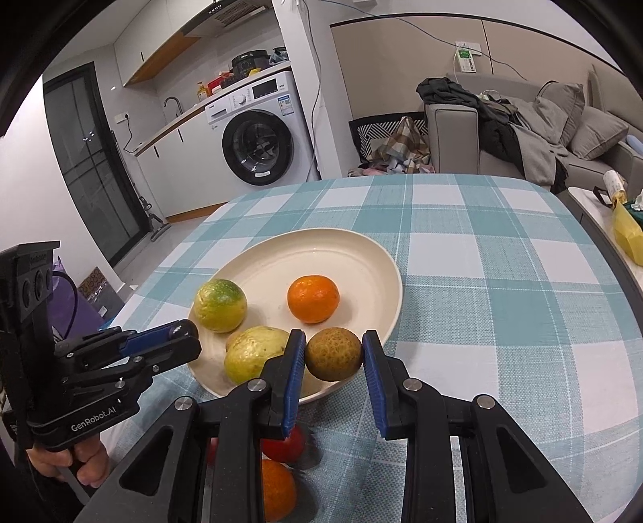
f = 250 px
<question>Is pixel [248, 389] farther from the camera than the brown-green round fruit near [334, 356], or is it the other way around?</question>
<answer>The brown-green round fruit near [334, 356].</answer>
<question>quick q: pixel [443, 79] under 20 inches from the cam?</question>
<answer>no</answer>
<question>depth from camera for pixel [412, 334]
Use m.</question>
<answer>Somewhere near 0.177 metres.</answer>
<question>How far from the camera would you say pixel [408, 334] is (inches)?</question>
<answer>Approximately 7.0 inches.</answer>
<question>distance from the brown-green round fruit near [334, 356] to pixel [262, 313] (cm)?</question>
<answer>It's about 13.5 centimetres.</answer>
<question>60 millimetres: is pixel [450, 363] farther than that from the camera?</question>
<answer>yes</answer>
